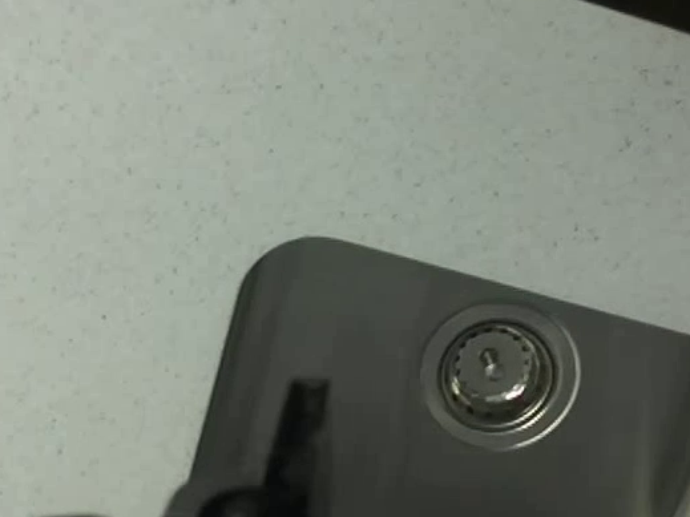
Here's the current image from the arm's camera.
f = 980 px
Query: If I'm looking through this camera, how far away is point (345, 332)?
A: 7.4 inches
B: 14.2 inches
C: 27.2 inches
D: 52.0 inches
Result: C
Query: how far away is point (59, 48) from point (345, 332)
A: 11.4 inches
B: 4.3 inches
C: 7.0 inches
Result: A
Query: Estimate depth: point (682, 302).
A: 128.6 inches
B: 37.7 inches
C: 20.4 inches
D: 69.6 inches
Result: C
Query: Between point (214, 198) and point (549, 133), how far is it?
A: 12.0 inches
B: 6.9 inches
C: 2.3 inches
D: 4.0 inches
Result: B
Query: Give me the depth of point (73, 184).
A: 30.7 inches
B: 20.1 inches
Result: B
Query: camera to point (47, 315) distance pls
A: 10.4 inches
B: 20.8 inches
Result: B
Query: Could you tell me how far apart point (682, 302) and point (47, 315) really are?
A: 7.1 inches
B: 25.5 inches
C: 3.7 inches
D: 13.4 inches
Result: D
